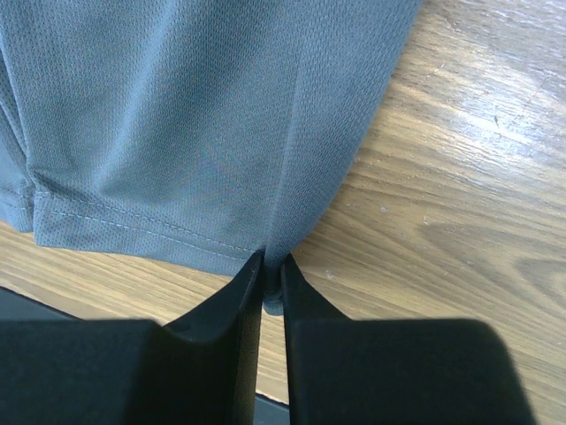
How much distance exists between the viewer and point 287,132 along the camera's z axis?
0.11 m

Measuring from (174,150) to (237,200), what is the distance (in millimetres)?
28

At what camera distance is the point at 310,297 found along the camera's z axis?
0.313 ft

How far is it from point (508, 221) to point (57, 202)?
176 millimetres

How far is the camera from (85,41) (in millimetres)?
105

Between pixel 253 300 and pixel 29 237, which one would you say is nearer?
pixel 253 300

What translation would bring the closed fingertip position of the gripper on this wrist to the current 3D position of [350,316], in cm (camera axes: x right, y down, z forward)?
(3.7, 2.9, 1.5)

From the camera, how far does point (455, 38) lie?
8.5 cm

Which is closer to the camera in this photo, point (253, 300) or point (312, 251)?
point (253, 300)

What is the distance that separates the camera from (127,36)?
0.335 feet

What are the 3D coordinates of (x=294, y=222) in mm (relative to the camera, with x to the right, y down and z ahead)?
(3, 3, 126)

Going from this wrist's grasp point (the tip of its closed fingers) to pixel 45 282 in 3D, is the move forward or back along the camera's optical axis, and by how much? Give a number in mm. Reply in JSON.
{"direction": "forward", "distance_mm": 81}

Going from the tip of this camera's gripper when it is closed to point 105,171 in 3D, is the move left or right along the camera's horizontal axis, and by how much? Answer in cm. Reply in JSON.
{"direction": "left", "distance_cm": 6.3}

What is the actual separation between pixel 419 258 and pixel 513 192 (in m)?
0.04

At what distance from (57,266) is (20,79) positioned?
0.438 feet

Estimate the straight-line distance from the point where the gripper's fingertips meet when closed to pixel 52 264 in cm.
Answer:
15.1

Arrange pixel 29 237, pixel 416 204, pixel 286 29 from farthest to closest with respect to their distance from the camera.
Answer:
pixel 29 237 → pixel 416 204 → pixel 286 29

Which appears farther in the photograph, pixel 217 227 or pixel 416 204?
pixel 217 227

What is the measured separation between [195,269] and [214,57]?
10.8cm

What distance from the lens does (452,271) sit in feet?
0.43

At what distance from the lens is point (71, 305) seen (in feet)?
0.79

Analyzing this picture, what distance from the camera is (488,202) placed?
11.0 centimetres

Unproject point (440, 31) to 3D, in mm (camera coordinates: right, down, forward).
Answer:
(38, -45, 85)

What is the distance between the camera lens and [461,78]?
9.0cm

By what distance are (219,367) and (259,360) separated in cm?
5.5

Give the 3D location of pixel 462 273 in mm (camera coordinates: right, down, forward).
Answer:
(67, 22, 130)

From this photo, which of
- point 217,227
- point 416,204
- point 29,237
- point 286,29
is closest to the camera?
point 286,29
